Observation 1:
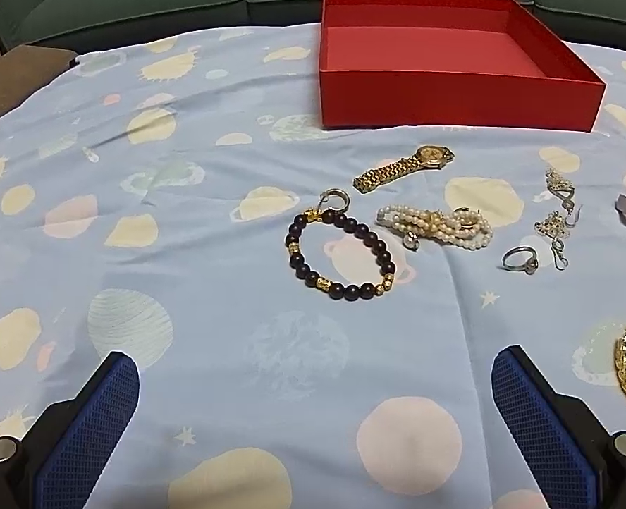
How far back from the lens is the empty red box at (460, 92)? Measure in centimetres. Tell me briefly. Estimated at 29.8 cm.
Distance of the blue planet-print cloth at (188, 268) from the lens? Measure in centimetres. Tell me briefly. Close to 24.6 cm.
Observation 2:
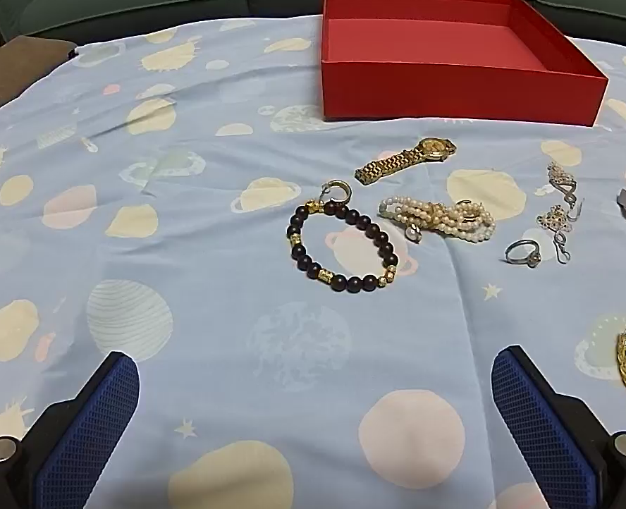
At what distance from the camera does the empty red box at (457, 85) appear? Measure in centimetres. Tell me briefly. Roughly 29.6 cm from the viewpoint.
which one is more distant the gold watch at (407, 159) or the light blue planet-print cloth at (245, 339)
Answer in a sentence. The gold watch is the more distant one.
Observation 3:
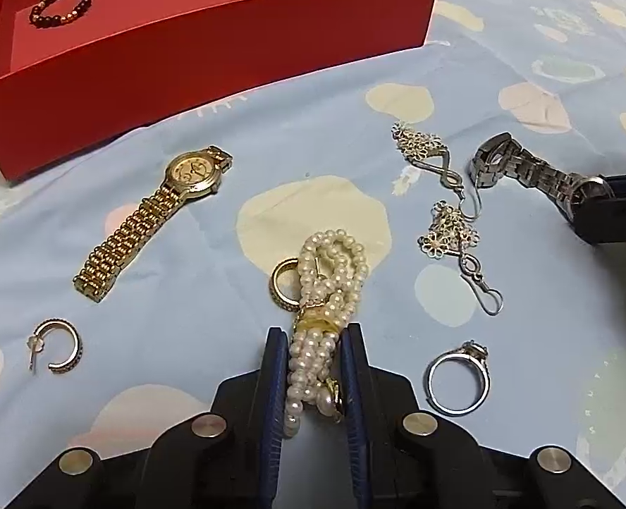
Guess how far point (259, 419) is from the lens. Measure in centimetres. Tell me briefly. Roughly 8.4 cm from the viewpoint.
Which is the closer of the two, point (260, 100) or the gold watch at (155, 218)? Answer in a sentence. I'd say the gold watch at (155, 218).
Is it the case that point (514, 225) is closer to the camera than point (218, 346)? nope
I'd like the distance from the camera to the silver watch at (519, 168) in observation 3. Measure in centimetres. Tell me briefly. Approximately 17.7 cm.
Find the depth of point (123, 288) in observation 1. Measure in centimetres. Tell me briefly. About 22.5 cm from the camera.
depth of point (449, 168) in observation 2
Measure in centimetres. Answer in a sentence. I'd say 28.4 cm.
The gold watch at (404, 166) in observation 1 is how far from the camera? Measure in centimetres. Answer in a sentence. It's 29.4 cm away.
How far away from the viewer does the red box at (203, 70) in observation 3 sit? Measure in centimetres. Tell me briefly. Roughly 17.3 cm.
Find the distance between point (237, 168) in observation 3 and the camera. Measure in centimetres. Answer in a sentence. Its depth is about 16.9 cm.
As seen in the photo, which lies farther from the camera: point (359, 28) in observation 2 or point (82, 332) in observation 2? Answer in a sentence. Point (359, 28) in observation 2 sits farther back.
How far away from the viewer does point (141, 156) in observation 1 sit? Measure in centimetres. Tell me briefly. Around 32.8 cm.
